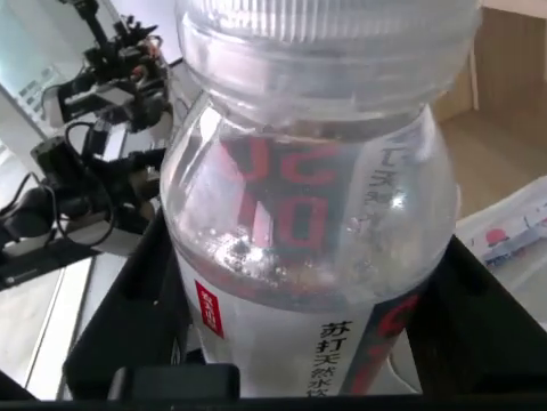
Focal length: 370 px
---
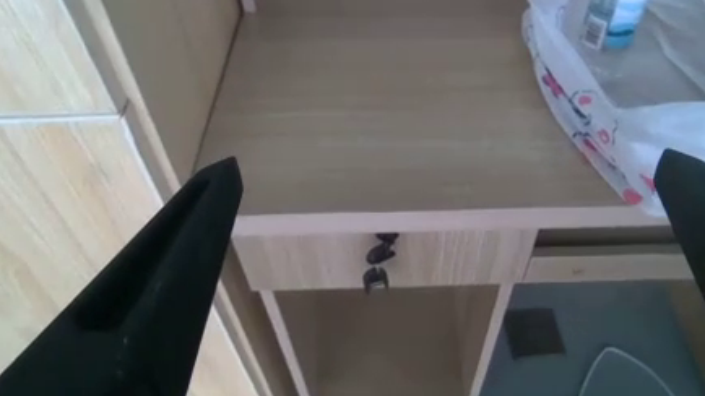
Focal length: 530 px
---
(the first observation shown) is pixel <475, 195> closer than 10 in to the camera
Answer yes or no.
No.
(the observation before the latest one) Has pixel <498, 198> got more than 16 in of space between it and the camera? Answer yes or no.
Yes.
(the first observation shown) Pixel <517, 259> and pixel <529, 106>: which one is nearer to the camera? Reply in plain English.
Pixel <517, 259> sits closer.
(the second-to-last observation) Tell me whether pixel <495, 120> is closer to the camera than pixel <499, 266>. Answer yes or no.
No.
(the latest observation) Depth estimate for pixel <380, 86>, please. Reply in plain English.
Roughly 22.3 in from the viewpoint.
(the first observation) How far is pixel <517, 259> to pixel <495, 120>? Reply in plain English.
Close to 15.6 in.
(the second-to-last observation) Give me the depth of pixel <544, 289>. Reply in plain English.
I'd estimate 20.0 in.
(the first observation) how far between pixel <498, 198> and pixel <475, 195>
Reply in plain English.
~1.4 in
